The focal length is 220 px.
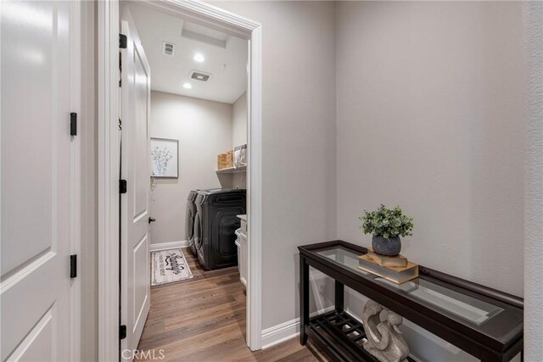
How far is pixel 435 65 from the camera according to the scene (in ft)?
4.14

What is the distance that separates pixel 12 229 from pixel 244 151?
251 centimetres

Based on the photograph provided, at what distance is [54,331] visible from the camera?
82 centimetres

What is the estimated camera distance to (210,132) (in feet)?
13.8

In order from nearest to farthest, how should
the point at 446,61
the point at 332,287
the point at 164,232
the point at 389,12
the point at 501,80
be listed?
the point at 501,80, the point at 446,61, the point at 389,12, the point at 332,287, the point at 164,232

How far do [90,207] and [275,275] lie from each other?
1243mm

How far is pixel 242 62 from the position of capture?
287 cm

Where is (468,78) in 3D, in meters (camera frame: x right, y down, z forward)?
(1.02, -0.53, 1.13)

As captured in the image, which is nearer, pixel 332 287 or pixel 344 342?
pixel 344 342

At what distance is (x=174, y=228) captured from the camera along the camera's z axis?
3.88 meters

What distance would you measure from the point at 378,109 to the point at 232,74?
2327mm

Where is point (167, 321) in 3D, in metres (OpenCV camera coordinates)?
(-0.90, 1.22, 1.88)

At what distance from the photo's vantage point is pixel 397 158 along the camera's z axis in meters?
1.46

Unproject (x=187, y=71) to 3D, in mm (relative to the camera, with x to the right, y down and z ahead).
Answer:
(-1198, -1554, 3082)

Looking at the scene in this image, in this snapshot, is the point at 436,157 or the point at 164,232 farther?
the point at 164,232

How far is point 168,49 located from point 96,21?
159 centimetres

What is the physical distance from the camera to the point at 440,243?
49.0 inches

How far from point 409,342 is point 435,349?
0.16m

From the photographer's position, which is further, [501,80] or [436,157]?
[436,157]

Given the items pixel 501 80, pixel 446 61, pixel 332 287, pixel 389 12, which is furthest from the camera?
pixel 332 287

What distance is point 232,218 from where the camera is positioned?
3062 mm

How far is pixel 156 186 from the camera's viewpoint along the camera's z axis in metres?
3.75

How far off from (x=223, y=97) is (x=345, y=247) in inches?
136
